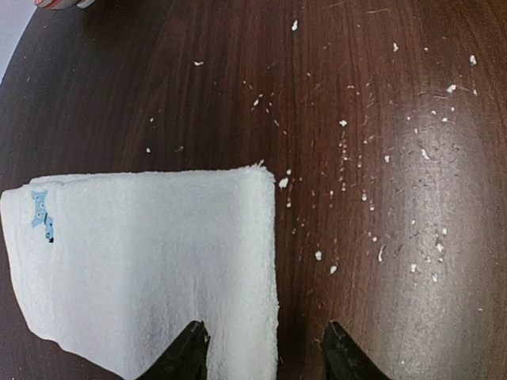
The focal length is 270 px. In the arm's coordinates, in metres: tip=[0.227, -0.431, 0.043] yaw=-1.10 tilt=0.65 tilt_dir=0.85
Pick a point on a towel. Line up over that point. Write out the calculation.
Towel: pixel (122, 257)
Spot straight below the gripper: (281, 314)
Error right in the image ≈ -0.092 m
Error up in the image ≈ 0.025 m
Image right, in the arm's axes = (cos(yaw), sin(yaw)) = (cos(-1.10), sin(-1.10)) = (0.454, -0.891)
Image up, in the arm's axes = (-sin(yaw), cos(yaw)) = (0.891, 0.454)
Move = error right * image right + error up * image up = -0.092 * (0.454, -0.891) + 0.025 * (0.891, 0.454) = (-0.019, 0.093) m
New position = tip + move = (0.227, -0.431) + (-0.019, 0.093) = (0.208, -0.338) m
Length of the move = sqrt((-0.019)^2 + 0.093^2) = 0.095 m
Lined up before the move (within 0.02 m)? 0.095 >= 0.02, so no
